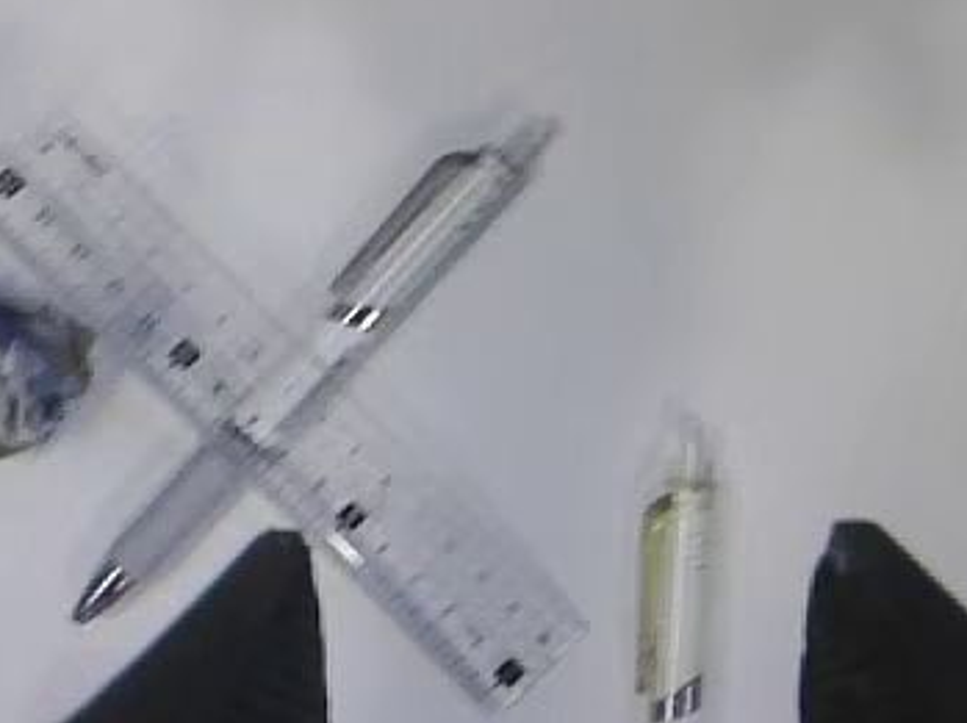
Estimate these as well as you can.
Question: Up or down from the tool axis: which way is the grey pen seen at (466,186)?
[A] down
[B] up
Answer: A

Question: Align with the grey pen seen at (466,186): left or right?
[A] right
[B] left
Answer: B

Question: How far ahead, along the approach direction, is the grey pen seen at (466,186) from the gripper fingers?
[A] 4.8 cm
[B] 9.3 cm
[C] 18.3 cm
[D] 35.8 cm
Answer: C

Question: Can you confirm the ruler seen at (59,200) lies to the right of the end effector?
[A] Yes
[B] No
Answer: B

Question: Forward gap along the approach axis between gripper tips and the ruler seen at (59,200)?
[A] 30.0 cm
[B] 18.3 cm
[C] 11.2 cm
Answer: B

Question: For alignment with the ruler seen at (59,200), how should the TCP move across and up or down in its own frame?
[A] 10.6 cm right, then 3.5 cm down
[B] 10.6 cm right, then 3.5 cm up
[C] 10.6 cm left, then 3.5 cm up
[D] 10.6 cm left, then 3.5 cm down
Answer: D

